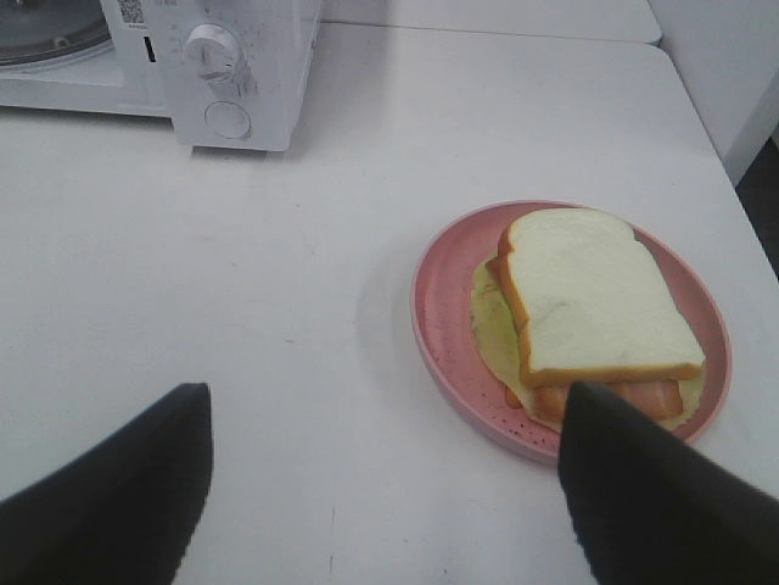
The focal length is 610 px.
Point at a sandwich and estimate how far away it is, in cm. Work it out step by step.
Position in the image: (572, 301)
Edges: (497, 376), (665, 286)
Apparent size = √((665 − 497)² + (376 − 286)²) = 191 px
Actual size ≈ 12.6 cm
Depth = focal length × actual size ÷ apparent size = 610 × 12.6 ÷ 191 = 40.2 cm
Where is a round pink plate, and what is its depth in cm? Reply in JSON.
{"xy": [442, 287], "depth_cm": 44.1}
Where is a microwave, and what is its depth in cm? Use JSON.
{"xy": [214, 66], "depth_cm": 43.5}
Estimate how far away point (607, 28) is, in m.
0.70
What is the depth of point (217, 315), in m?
0.43
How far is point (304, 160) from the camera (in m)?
0.53
